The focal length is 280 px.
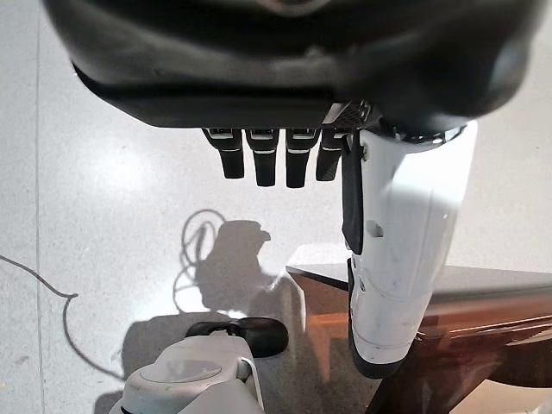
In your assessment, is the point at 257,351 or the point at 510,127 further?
the point at 510,127

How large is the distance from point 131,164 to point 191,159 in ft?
0.38

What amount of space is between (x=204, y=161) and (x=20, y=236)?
350mm

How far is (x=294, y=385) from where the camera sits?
0.51 m

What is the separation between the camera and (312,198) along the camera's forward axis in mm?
641

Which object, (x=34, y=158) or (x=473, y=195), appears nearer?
(x=34, y=158)

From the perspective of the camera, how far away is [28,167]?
53.1 cm

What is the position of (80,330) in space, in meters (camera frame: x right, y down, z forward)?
(-0.342, 0.214, 0.471)

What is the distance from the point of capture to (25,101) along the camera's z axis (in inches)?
22.30

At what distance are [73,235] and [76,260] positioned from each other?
46 millimetres

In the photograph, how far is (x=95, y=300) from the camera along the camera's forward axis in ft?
1.60

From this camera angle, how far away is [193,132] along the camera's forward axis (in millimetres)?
625

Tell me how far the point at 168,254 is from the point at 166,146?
0.757ft

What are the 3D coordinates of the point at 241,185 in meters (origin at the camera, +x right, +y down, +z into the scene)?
(-0.093, -0.040, 0.612)

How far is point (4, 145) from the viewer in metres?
0.53

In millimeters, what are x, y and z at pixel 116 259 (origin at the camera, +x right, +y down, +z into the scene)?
(-305, 102, 512)

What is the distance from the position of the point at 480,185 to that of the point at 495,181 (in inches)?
2.21

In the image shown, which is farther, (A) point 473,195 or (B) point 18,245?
(A) point 473,195

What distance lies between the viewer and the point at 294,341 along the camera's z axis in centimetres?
53.4

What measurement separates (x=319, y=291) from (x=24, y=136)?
65.8 centimetres

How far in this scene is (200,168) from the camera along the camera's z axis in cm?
60.2
